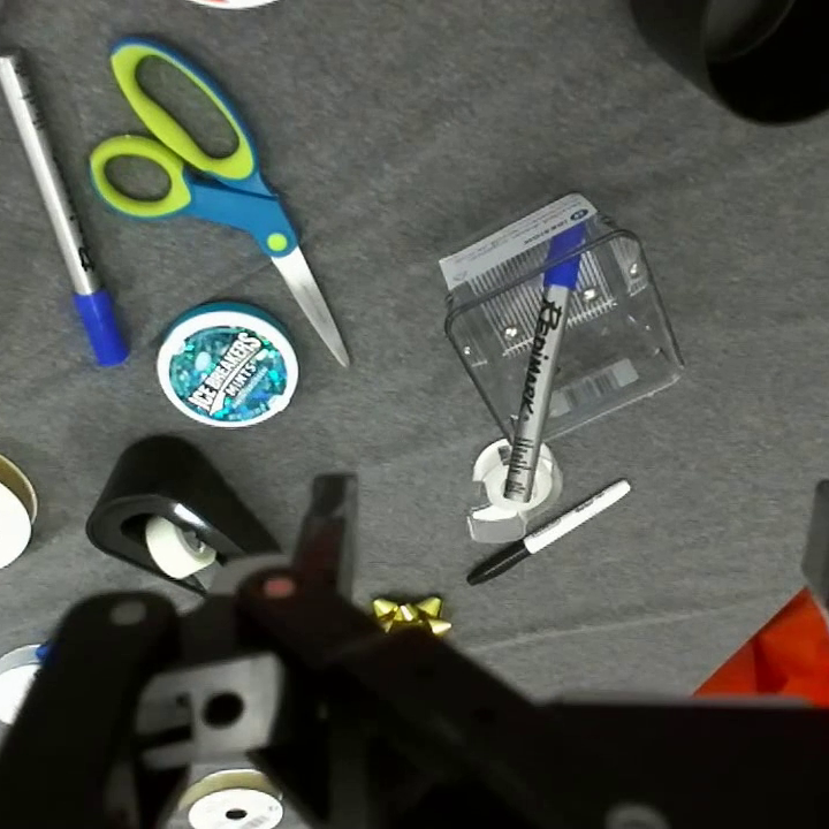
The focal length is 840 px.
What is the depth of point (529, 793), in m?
0.072
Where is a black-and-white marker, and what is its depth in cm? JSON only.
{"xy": [556, 531], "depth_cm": 60.8}
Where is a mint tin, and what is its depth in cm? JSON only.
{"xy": [227, 367], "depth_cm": 47.9}
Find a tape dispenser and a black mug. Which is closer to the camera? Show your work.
Tape dispenser: at (158, 495), depth: about 47.5 cm
Black mug: at (797, 68), depth: about 36.7 cm
Comparison: 36.7 < 47.5
Answer: black mug
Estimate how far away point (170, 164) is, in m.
0.414
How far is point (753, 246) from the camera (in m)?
0.504
